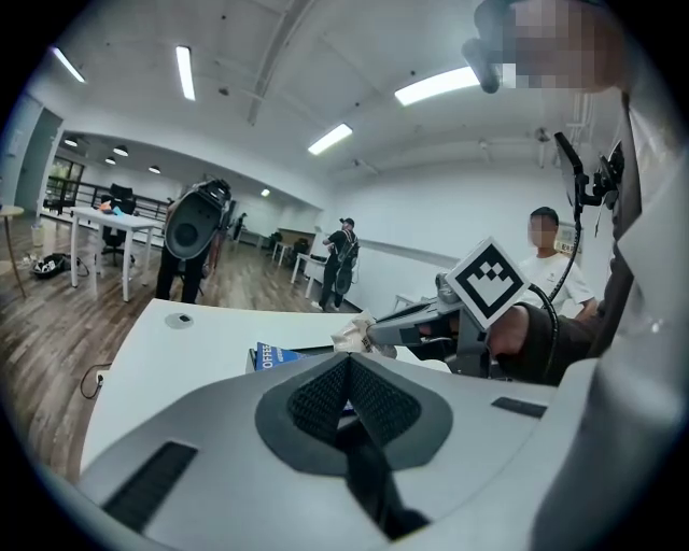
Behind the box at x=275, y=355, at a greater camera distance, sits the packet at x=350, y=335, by 0.1 feet.
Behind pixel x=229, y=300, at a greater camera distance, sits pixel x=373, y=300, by 3.8 feet.
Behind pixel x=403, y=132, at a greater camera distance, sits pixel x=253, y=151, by 2.6 feet.
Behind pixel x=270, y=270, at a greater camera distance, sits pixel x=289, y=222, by 4.1 feet.
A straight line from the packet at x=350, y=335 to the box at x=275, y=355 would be 0.3 feet long.
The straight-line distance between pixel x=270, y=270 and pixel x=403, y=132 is 13.4 feet.
